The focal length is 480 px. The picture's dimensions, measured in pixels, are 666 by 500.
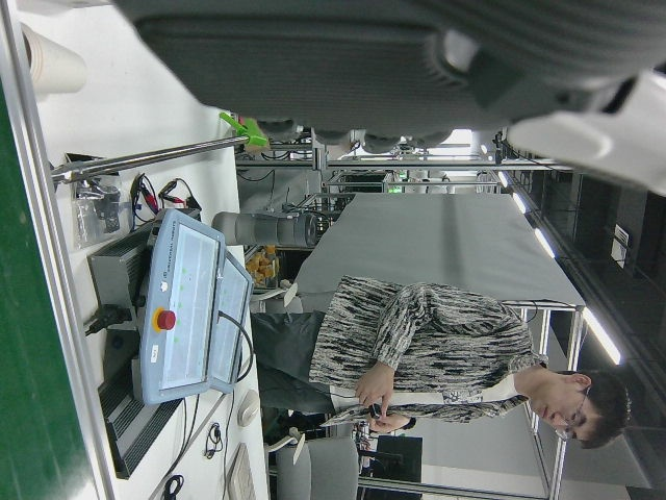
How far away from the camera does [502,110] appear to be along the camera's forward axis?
0.087 meters

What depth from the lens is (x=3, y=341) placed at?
25.0cm

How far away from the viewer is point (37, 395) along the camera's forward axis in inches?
10.35

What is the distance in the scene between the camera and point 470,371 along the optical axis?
1374 mm

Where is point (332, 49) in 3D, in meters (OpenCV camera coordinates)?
(0.000, -0.033, 0.079)

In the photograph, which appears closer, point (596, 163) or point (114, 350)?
point (596, 163)

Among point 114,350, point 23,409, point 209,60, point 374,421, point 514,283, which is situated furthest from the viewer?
point 514,283

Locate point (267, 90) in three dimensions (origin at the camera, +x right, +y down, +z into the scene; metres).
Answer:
(-0.013, -0.030, 0.092)

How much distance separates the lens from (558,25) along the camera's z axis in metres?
0.065

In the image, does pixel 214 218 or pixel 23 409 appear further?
pixel 214 218

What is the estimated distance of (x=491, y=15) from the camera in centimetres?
6.6

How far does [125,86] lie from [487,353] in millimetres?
1137

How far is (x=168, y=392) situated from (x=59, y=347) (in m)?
0.521

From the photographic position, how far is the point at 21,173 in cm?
27.8

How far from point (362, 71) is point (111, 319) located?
0.720 metres

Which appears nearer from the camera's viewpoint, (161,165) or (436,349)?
(161,165)

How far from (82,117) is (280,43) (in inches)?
28.52

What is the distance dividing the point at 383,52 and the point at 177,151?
2.593ft

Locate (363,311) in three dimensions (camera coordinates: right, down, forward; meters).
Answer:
(0.090, 0.198, 1.489)

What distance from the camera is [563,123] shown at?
0.304 ft

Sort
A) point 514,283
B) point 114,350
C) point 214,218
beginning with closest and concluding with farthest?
1. point 114,350
2. point 214,218
3. point 514,283

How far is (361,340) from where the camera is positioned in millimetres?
1433
